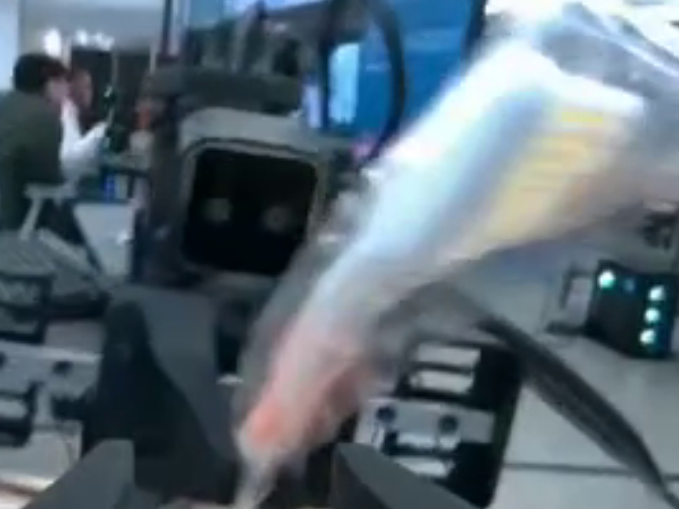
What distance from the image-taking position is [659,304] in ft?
16.729

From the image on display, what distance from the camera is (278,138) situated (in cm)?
27.1

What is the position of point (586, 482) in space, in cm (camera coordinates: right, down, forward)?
(90.2, 86.2, 330.1)

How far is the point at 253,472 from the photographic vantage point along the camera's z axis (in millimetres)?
173

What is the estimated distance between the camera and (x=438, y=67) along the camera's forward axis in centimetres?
90.8

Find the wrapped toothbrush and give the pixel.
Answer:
(489, 204)

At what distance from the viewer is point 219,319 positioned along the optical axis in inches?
9.92

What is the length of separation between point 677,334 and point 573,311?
0.571m

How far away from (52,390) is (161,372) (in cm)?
5.6

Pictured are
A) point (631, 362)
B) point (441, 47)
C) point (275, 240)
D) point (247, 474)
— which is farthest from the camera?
point (631, 362)

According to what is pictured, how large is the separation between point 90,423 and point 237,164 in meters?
0.094

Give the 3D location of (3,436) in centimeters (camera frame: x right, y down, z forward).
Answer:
(-10.6, 5.7, 24.5)

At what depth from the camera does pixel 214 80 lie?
31.5 cm

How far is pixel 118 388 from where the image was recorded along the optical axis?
0.226 meters

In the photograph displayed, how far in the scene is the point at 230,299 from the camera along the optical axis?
26.1 cm

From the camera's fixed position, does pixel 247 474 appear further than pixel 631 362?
No

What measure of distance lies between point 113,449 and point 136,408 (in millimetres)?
131
